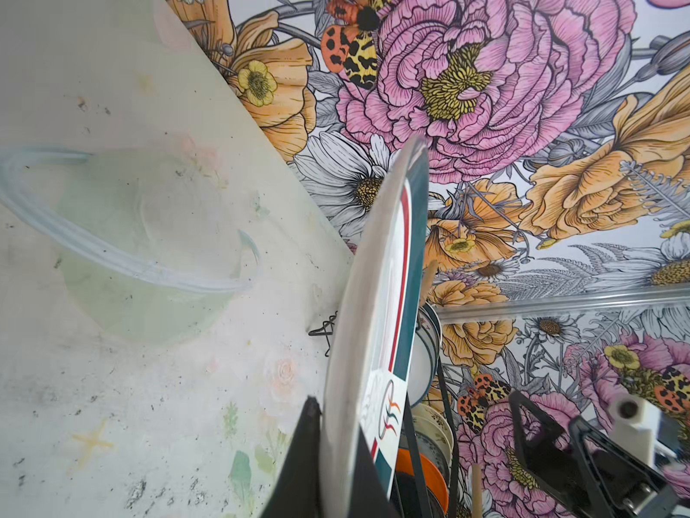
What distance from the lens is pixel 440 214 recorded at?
24.72 inches

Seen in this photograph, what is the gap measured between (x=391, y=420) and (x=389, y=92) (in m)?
0.404

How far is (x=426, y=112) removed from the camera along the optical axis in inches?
17.53

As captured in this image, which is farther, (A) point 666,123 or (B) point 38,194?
(A) point 666,123

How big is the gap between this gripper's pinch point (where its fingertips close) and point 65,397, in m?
0.237

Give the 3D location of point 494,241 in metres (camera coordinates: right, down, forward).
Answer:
(0.344, -0.039, 0.694)

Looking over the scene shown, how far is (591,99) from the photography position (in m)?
0.422

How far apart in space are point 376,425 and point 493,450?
84.3 centimetres

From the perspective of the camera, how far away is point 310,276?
543 millimetres

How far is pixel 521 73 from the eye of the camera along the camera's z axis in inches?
15.64

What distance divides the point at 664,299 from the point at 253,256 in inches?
39.93

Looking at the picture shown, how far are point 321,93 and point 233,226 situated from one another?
0.228m

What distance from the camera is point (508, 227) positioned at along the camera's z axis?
0.650 meters

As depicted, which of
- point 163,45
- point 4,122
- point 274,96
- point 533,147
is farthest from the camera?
point 533,147

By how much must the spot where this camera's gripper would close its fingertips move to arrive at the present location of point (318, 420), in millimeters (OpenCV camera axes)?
(-1, -6, -13)

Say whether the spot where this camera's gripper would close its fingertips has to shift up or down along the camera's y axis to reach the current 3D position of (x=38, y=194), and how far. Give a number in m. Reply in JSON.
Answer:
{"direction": "up", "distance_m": 0.094}

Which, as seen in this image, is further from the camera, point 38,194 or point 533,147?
point 533,147

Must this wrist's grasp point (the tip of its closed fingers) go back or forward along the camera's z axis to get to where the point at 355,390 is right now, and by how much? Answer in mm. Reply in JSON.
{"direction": "back", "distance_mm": 25}

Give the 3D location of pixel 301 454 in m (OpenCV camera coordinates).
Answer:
(-0.011, 0.043, 0.070)

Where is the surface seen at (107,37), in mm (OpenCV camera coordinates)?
(-239, -208, 272)

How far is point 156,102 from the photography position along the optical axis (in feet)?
1.019

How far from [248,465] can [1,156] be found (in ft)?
1.192

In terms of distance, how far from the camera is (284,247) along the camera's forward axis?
1.595ft

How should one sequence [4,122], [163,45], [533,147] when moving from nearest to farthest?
[4,122], [163,45], [533,147]

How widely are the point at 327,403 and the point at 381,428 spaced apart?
0.102 metres

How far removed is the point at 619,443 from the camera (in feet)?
1.129
